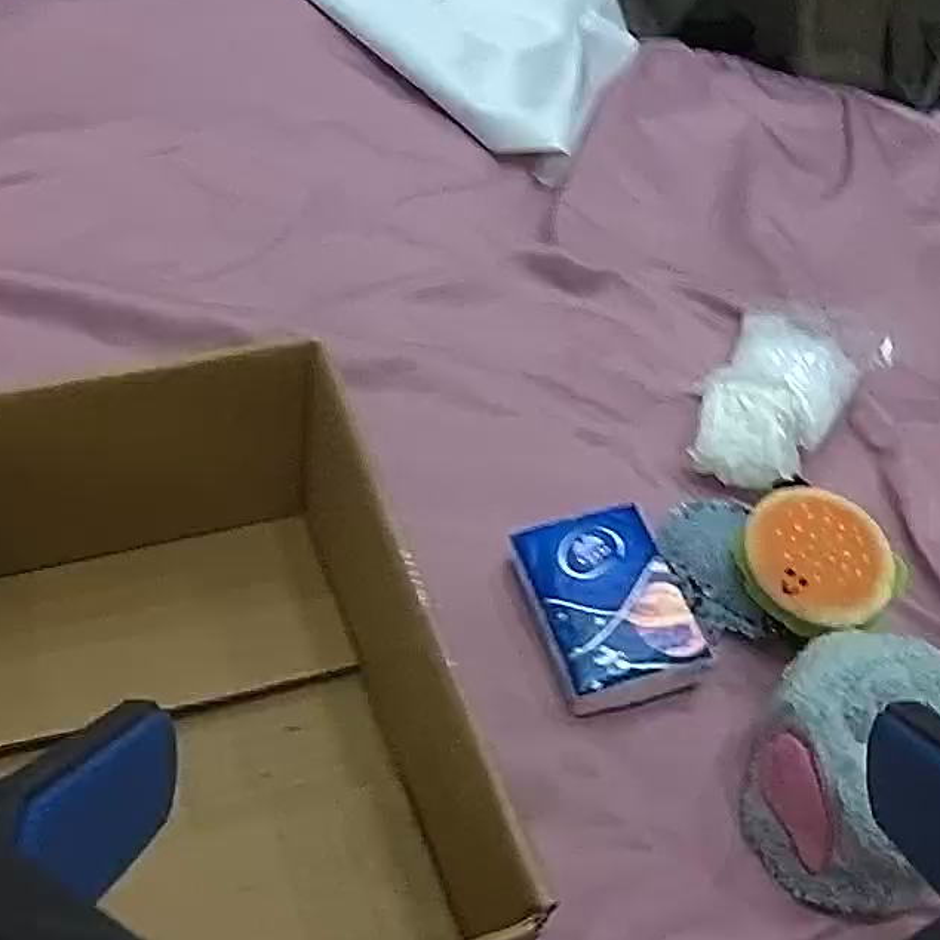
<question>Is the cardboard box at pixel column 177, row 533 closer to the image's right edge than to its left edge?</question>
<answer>No</answer>
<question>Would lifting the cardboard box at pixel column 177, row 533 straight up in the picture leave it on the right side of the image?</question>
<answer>No</answer>
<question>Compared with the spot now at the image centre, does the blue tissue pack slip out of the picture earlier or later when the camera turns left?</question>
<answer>Earlier</answer>
